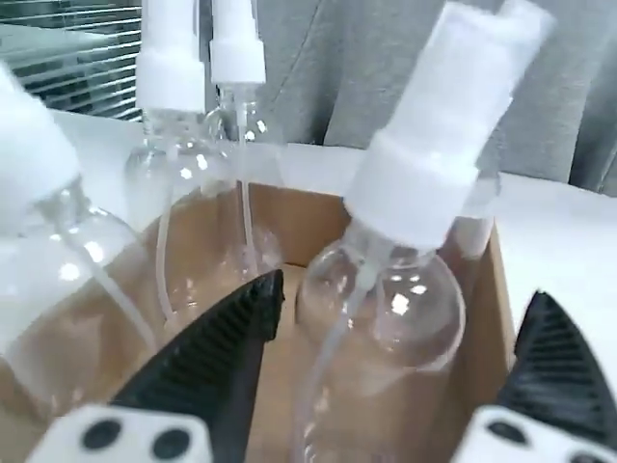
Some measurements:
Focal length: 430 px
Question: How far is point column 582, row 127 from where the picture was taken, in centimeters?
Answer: 32.5

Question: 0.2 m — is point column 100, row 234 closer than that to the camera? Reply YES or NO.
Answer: YES

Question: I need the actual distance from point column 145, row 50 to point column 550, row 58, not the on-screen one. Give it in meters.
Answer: 0.273

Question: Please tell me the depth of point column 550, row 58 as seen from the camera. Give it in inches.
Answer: 11.7

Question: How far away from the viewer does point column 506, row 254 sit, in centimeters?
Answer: 29.1

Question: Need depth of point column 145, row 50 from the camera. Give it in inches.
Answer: 5.6

